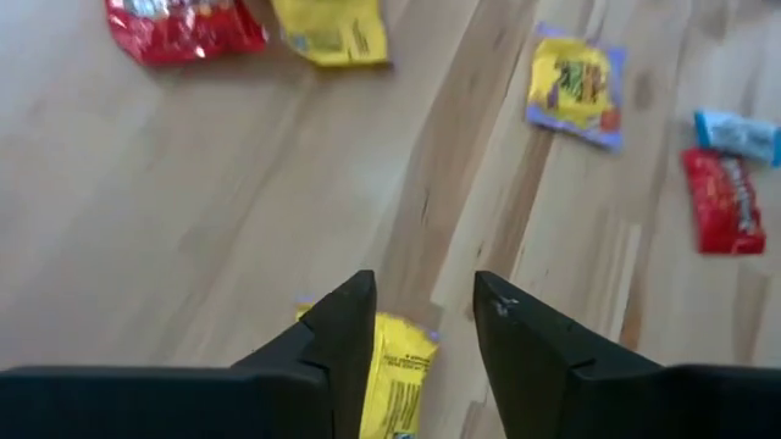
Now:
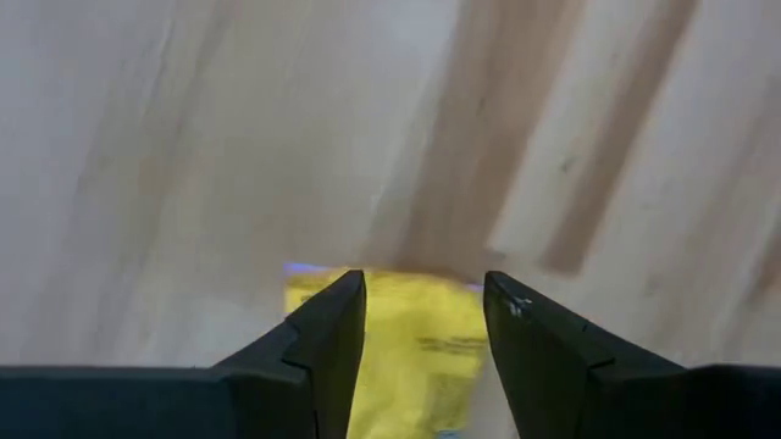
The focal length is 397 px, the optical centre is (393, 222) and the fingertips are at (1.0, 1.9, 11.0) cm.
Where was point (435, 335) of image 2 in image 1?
[395, 355]
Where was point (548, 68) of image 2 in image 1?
[462, 195]
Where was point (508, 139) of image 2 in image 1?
[440, 233]
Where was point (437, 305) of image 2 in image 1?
[397, 332]
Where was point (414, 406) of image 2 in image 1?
[380, 406]
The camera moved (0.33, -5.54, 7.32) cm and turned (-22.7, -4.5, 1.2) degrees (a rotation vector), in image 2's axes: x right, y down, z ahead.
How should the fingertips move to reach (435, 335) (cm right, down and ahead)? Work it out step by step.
Same point in image 1: (395, 355)
Lens distortion: small
Corrected for the turn = (395, 355) rotated by (22.7, 4.5, -1.2) degrees = (427, 193)
Disparity in y = 193 − 335 = -142 px
Pixels from centre = 193 − 222 = -29 px
Depth = (focal length × move down − pixels from centre × move ahead) ÷ disparity = (397 × (-5.54) − (-29) × 7.32) ÷ (-142) = (-2199.38 − (-212.28)) ÷ (-142) = -1987.1 ÷ (-142) = 14.0 cm
Right of the camera = (x − centre x) × depth ÷ focal length = (435 − 393) × 14.0 ÷ 397 = 1.5 cm
Down from the camera = (y − centre y) × depth ÷ focal length = (335 − 222) × 14.0 ÷ 397 = 4.0 cm
Offset = (right, down, depth) − fingertips = (1.5, 4.0, 14.0) − (1.0, 1.9, 11.0) = (0.5, 2.1, 3.0) cm
Would closing now pinch that exact spot? no
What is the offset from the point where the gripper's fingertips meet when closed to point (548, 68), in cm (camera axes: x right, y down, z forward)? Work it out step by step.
Same point in image 1: (462, 195)
Lens distortion: small
Corrected for the turn = (462, 195) rotated by (22.7, 4.5, -1.2) degrees = (503, 19)
Disparity in y = 19 − 68 = -49 px
Pixels from centre = 19 − 222 = -203 px
Depth = (focal length × move down − pixels from centre × move ahead) ÷ disparity = (397 × (-5.54) − (-203) × 7.32) ÷ (-49) = (-2199.38 − (-1485.96)) ÷ (-49) = -713.42 ÷ (-49) = 14.6 cm
Right of the camera = (x − centre x) × depth ÷ focal length = (548 − 393) × 14.6 ÷ 397 = 5.7 cm
Down from the camera = (y − centre y) × depth ÷ focal length = (68 − 222) × 14.6 ÷ 397 = -5.7 cm
Offset = (right, down, depth) − fingertips = (5.7, -5.7, 14.6) − (1.0, 1.9, 11.0) = (4.7, -7.6, 3.6) cm
Would closing now pinch that exact spot? no
